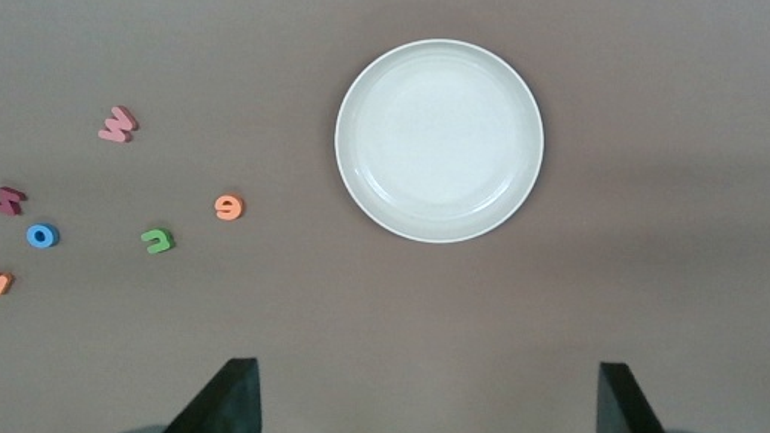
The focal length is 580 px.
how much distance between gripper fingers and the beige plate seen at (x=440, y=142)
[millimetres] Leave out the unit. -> 415
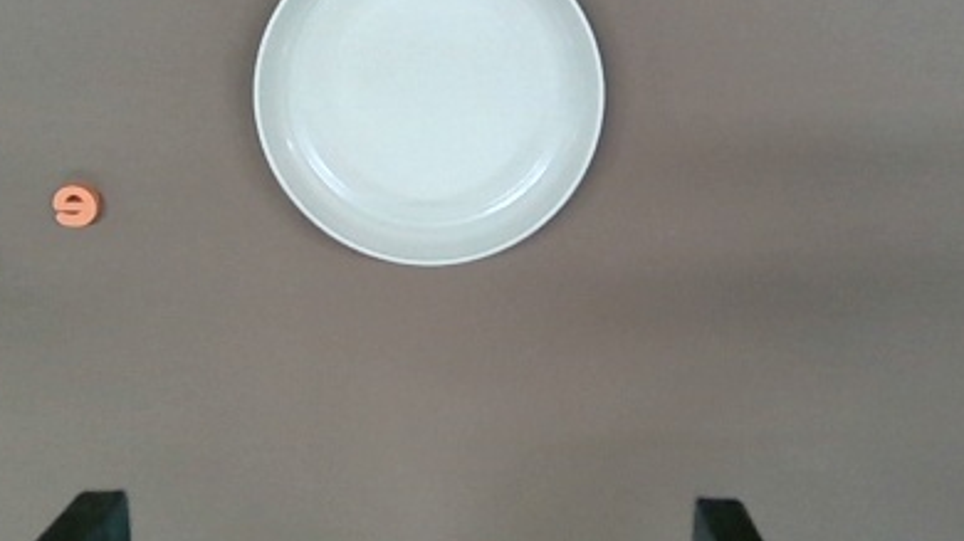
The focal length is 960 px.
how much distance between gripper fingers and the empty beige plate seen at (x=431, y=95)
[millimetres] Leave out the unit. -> 414
